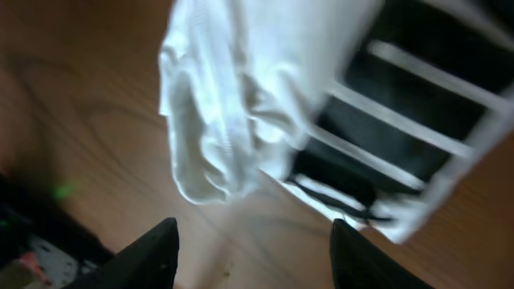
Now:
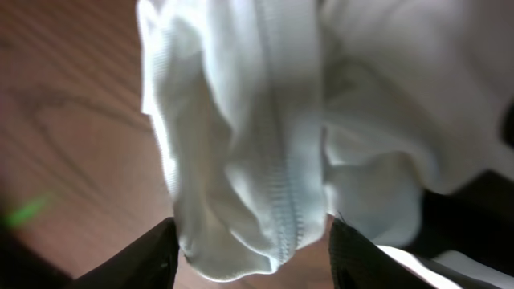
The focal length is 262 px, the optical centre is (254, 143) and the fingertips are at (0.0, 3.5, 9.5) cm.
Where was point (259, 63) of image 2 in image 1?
[215, 93]
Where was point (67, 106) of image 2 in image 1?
[112, 113]
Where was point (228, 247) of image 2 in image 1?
[203, 185]
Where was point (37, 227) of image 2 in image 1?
[76, 198]
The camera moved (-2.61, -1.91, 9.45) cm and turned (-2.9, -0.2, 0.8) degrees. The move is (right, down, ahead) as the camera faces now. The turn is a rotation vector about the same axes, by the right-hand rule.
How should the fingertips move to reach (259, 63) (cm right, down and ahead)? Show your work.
In image 1: (215, 93)
Lens distortion: small
Corrected for the turn = (215, 93) rotated by (2.9, 0.2, -0.8) degrees = (215, 80)
Shift in x = 215 - 259 = -44 px
Pixels from centre = 215 - 254 = -39 px
Depth = (focal length * move right - pixels from centre * move ahead) / shift = (262 * (-2.61) - (-39) * 9.45) / (-44) = (-683.82 - (-368.55)) / (-44) = -315.27 / (-44) = 7.2 cm
Right of the camera = (x - centre x) * depth / focal length = (259 - 254) * 7.2 / 262 = 0.1 cm
Down from the camera = (y - centre y) * depth / focal length = (63 - 143) * 7.2 / 262 = -2.2 cm
Offset = (right, down, depth) - fingertips = (0.1, -2.2, 7.2) - (0.0, 3.5, 9.5) = (0.1, -5.7, -2.3) cm
If I closed now, would that point be between the fingertips? no
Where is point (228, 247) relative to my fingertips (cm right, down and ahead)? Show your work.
In image 1: (203, 185)
Lens distortion: small
Corrected for the turn = (203, 185) rotated by (2.9, 0.2, -0.8) degrees = (205, 172)
Shift in y = 172 - 247 = -75 px
Pixels from centre = 172 - 143 = 29 px
Depth = (focal length * move down - pixels from centre * move ahead) / shift = (262 * (-1.91) - 29 * 9.45) / (-75) = (-500.42 - 274.05) / (-75) = -774.47 / (-75) = 10.3 cm
Right of the camera = (x - centre x) * depth / focal length = (228 - 254) * 10.3 / 262 = -1.0 cm
Down from the camera = (y - centre y) * depth / focal length = (247 - 143) * 10.3 / 262 = 4.1 cm
Offset = (right, down, depth) - fingertips = (-1.0, 4.1, 10.3) - (0.0, 3.5, 9.5) = (-1.0, 0.6, 0.8) cm
If I closed now, would that point be between the fingertips? yes
